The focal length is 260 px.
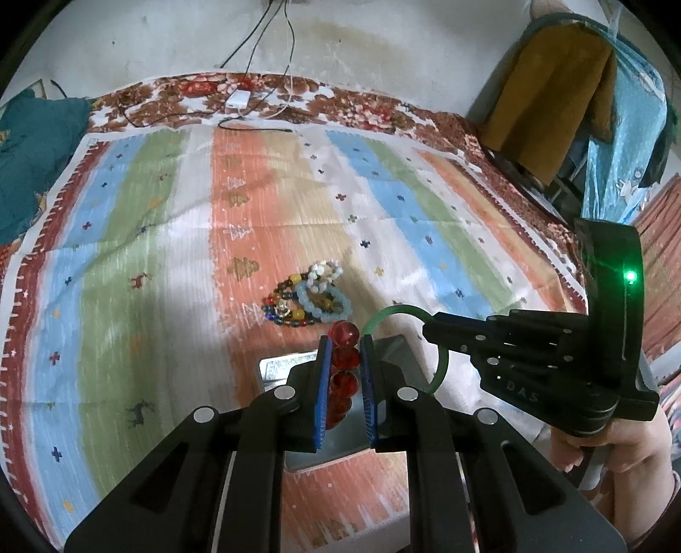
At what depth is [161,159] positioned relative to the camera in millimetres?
393

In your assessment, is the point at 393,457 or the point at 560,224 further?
the point at 560,224

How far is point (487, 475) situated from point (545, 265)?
80.7cm

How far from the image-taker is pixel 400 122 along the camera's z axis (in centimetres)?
89.2

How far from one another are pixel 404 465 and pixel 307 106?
3.095 feet

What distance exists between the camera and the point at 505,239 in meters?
0.625

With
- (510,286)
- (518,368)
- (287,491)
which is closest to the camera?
(518,368)

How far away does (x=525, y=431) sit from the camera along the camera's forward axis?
27.5 centimetres

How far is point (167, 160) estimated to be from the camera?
1.297ft

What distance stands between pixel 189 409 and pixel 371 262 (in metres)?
0.310

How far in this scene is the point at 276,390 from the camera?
0.265 ft

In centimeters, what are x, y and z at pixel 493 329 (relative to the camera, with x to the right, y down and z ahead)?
(10.3, 3.4, 16.0)

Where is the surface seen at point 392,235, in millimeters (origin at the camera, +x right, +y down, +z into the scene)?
(82, -80, 443)

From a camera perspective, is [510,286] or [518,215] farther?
[518,215]

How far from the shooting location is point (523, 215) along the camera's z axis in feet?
2.679

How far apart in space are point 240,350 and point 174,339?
74 mm

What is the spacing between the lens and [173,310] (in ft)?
0.805

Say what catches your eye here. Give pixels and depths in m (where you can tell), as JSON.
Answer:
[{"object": "grey metal box", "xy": [276, 368], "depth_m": 0.193}, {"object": "striped blanket", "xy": [170, 255], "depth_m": 0.284}, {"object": "red bead bracelet", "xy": [343, 366]}]
